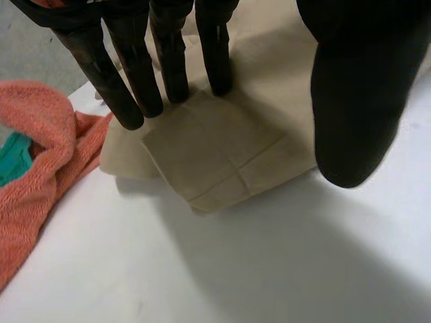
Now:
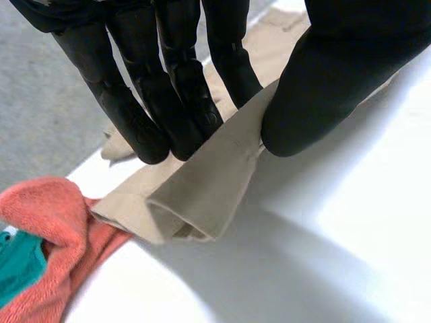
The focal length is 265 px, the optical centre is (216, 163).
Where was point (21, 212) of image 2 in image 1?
[6, 110]
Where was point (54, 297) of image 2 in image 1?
[40, 193]
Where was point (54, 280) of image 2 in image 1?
[39, 176]
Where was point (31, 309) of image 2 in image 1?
[17, 201]
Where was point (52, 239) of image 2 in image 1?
[39, 139]
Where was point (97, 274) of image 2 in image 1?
[84, 180]
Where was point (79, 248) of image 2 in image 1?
[65, 151]
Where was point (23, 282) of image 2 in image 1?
[10, 180]
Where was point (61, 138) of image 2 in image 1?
[56, 59]
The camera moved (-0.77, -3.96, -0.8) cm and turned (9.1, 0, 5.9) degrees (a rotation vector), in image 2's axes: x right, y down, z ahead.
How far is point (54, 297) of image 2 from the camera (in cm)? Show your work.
In image 1: (40, 193)
Lens distortion: small
Corrected for the turn = (40, 193) rotated by (-9.1, 0, -5.9) degrees = (40, 256)
Shift in y = 256 − 297 = -41 px
Pixels from centre = 256 − 163 = 93 px
Depth = (focal length × move down − pixels from centre × move ahead) ÷ shift = (265 × (-3.96) − 93 × (-0.8)) ÷ (-41) = (-1049.4 − (-74.4)) ÷ (-41) = -975 ÷ (-41) = 23.8 cm
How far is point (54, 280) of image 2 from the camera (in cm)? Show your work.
In image 1: (39, 176)
Lens distortion: small
Corrected for the turn = (39, 176) rotated by (-9.1, 0, -5.9) degrees = (39, 238)
Shift in y = 238 − 280 = -42 px
Pixels from centre = 238 − 163 = 75 px
Depth = (focal length × move down − pixels from centre × move ahead) ÷ shift = (265 × (-3.96) − 75 × (-0.8)) ÷ (-42) = (-1049.4 − (-60)) ÷ (-42) = -989.4 ÷ (-42) = 23.6 cm
